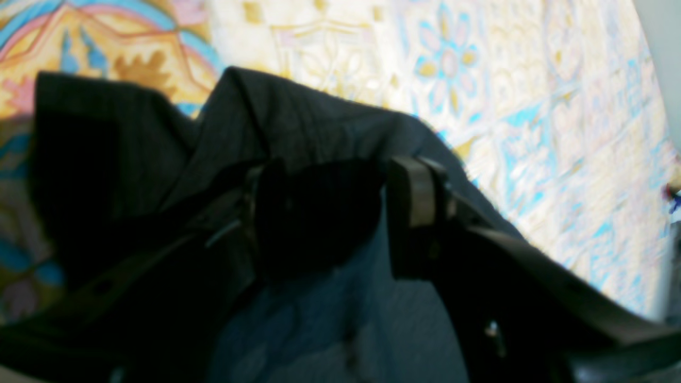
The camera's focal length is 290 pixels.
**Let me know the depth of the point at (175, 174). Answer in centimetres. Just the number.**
9.3

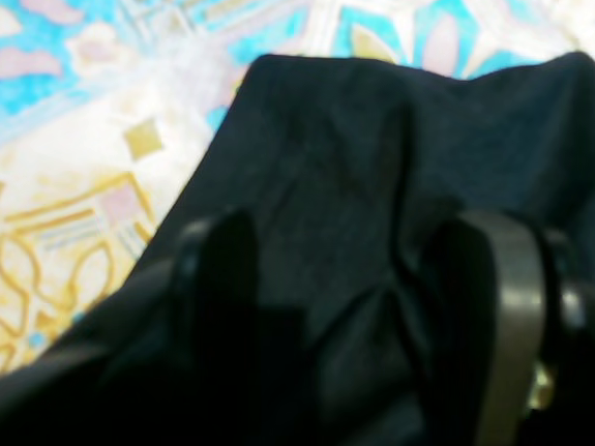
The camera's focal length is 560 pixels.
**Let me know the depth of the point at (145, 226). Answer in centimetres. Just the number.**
12.5

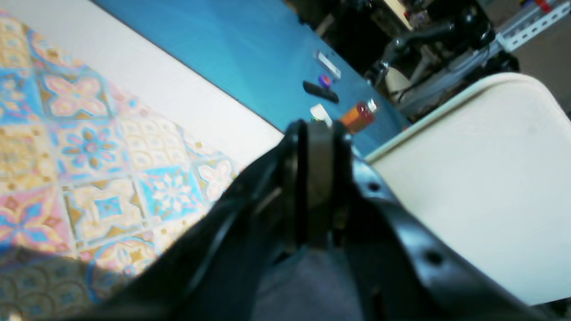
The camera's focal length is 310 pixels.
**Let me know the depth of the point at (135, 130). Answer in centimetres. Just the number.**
51.5

